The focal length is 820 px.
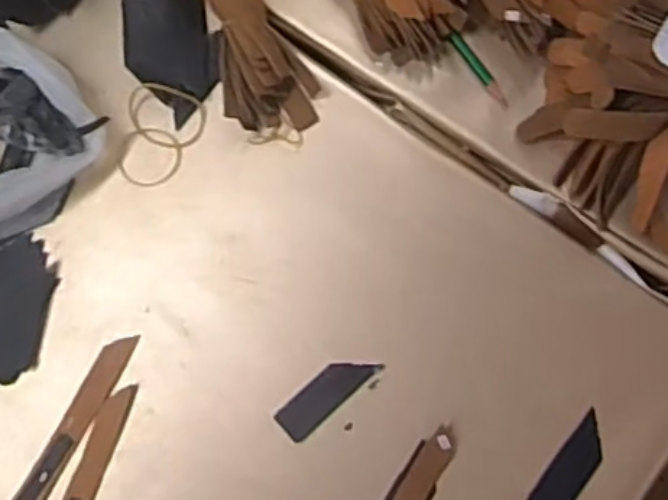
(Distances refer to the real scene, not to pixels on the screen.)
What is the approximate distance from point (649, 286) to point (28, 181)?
37.7 cm

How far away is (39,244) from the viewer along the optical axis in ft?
1.717

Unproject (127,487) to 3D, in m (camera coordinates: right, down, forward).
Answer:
(-0.120, 0.139, 0.502)

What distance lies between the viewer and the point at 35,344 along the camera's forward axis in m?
0.515

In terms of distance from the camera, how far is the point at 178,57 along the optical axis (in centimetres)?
51.8

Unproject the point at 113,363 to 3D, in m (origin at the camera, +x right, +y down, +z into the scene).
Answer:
(-0.131, 0.067, 0.508)

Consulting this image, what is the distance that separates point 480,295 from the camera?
497 millimetres

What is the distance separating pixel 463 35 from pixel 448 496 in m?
0.281

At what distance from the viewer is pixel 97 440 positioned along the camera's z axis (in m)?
0.504

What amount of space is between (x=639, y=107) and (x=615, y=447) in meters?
0.200

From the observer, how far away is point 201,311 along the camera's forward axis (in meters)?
0.511

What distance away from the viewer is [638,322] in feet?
1.591

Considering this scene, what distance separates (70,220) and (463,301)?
9.82 inches

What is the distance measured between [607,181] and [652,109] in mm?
49

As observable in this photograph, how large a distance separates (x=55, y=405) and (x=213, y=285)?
0.116 metres

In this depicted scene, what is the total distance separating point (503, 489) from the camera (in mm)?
483

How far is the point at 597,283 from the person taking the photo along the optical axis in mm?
489

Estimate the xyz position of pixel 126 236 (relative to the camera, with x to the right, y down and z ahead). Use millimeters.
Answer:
(-128, -9, 520)
